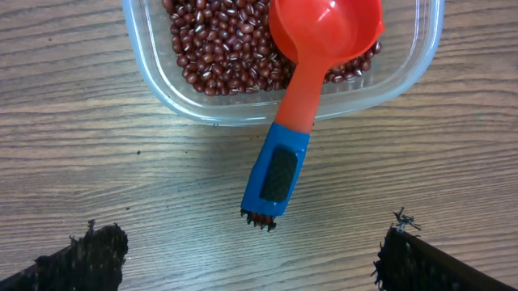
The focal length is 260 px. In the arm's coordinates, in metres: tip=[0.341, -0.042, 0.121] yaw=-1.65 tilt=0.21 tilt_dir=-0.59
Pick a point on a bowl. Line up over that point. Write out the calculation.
Bowl: pixel (344, 98)
Where the gripper would land: (249, 196)
Offset right in the picture ≈ 0.053 m
Offset up in the picture ≈ 0.046 m
Picture right, in the arm's axes = (cos(yaw), sin(yaw)) = (cos(-1.65), sin(-1.65)) = (-0.079, -0.997)
Picture up, in the arm's axes = (-sin(yaw), cos(yaw)) = (0.997, -0.079)
Move = offset right × picture right + offset up × picture up = 0.053 × (-0.079, -0.997) + 0.046 × (0.997, -0.079) = (0.042, -0.056) m
Goal = tip + move = (0.341, -0.042) + (0.042, -0.056) = (0.383, -0.098) m
Length of the move = √(0.042² + (-0.056)²) = 0.070 m
Lined up before moving (within 0.02 m)? 0.070 ≥ 0.02, so no
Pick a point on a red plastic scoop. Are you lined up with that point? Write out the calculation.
Red plastic scoop: pixel (326, 31)
Where the gripper would land: (249, 196)
Offset right in the picture ≈ 0.044 m
Offset up in the picture ≈ 0.082 m
Picture right, in the arm's axes = (cos(yaw), sin(yaw)) = (cos(-1.65), sin(-1.65)) = (-0.079, -0.997)
Picture up, in the arm's axes = (-sin(yaw), cos(yaw)) = (0.997, -0.079)
Move = offset right × picture right + offset up × picture up = 0.044 × (-0.079, -0.997) + 0.082 × (0.997, -0.079) = (0.078, -0.050) m
Goal = tip + move = (0.341, -0.042) + (0.078, -0.050) = (0.419, -0.092) m
Length of the move = √(0.078² + (-0.050)²) = 0.093 m
Lined up (within 0.02 m)? 0.093 ≥ 0.02, so no
